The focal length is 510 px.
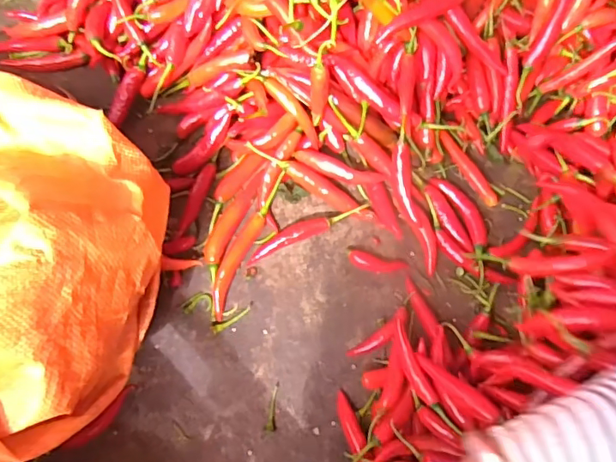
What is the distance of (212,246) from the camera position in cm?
55.4

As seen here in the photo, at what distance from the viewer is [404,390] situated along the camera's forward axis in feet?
1.633

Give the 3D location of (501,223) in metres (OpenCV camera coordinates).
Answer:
(0.216, -0.008, 0.573)

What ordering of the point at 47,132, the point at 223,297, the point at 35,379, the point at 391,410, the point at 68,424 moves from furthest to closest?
the point at 223,297, the point at 391,410, the point at 47,132, the point at 68,424, the point at 35,379

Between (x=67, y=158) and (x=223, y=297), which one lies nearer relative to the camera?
(x=67, y=158)

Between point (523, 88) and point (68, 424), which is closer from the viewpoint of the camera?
point (68, 424)

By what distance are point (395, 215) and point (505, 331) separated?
0.167 m

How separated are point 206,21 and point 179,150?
0.144 m

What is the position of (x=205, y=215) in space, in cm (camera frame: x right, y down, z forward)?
(-11.4, -1.8, 56.9)

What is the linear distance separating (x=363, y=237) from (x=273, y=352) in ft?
0.521

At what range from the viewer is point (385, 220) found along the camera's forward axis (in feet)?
1.824

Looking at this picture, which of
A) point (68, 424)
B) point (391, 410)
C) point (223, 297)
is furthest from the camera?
point (223, 297)

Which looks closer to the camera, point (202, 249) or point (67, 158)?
point (67, 158)

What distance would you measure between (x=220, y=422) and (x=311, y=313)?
5.70 inches

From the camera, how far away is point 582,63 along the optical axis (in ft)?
1.816

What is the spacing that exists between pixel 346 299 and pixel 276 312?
7.6cm

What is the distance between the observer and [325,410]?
53.1 centimetres

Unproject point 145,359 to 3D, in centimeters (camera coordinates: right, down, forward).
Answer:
(-17.3, 13.6, 54.6)

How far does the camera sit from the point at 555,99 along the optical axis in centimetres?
58.8

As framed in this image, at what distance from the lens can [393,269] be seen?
562 millimetres

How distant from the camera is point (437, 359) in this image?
0.503 m

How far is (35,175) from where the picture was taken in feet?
1.267

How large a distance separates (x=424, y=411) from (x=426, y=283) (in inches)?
5.40
